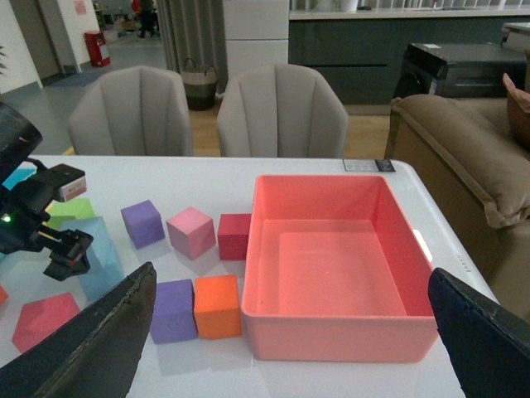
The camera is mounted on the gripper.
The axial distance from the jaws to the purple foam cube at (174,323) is 8.6 in.
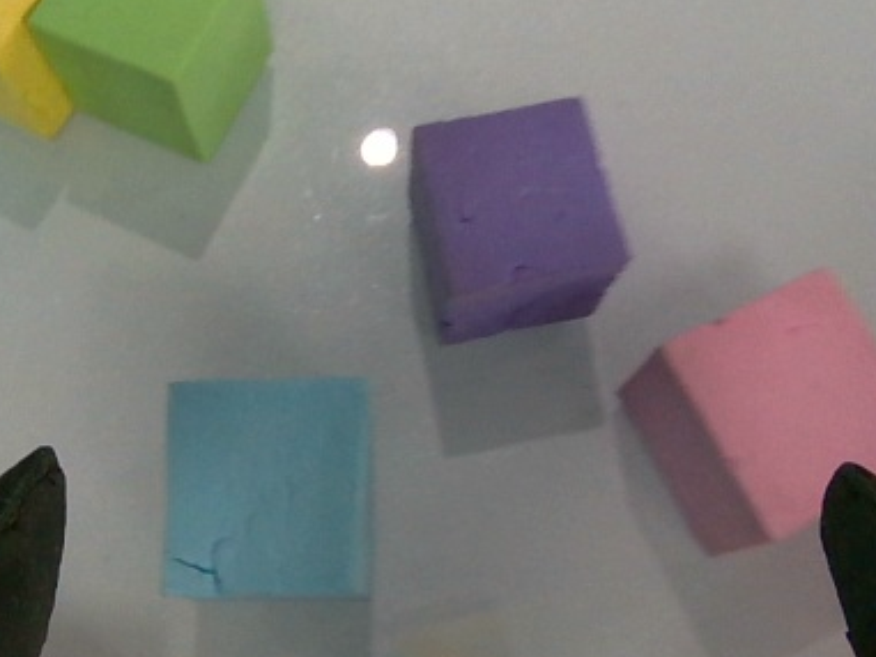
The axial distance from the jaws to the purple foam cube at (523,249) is 6.7 in.
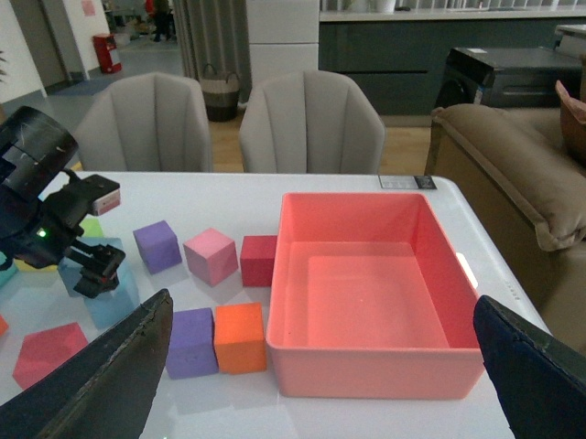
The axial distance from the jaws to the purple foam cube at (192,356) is 8.6 in.
